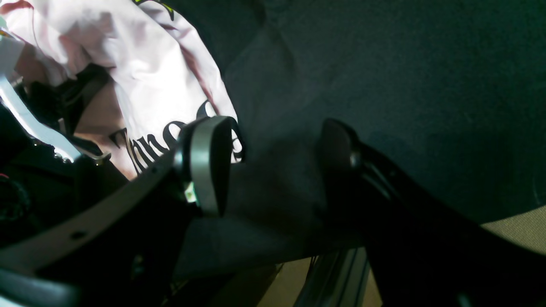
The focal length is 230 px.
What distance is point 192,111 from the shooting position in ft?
0.805

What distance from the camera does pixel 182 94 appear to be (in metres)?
0.242

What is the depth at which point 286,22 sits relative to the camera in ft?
0.637

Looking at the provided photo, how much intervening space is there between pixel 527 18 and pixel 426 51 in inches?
1.99

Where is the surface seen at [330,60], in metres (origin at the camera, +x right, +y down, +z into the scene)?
(0.045, -0.075, 0.187)

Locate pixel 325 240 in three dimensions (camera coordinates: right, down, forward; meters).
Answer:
(0.053, 0.089, 0.239)

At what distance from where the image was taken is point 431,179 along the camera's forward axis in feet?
0.583

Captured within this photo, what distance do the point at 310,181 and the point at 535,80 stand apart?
166 millimetres

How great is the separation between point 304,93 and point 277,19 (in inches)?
2.56

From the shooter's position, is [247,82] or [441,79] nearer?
[441,79]

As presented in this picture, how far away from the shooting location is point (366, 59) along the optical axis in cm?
17.5

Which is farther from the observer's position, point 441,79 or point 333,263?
point 333,263

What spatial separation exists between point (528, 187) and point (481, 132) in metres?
0.047

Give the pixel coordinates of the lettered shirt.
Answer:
[149,85]

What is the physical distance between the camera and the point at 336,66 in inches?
7.33

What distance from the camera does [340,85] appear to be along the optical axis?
0.189 meters

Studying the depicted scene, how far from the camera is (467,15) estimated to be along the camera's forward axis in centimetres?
14.3

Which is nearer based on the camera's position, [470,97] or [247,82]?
[470,97]
